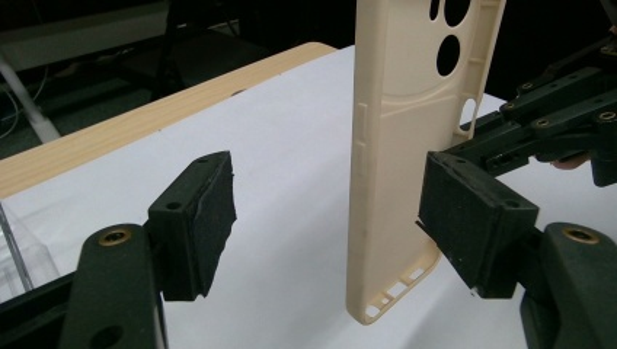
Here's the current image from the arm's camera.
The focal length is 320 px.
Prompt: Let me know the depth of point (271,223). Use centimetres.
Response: 28.9

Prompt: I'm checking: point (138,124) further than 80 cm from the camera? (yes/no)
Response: no

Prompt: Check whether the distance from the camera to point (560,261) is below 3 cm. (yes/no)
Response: no

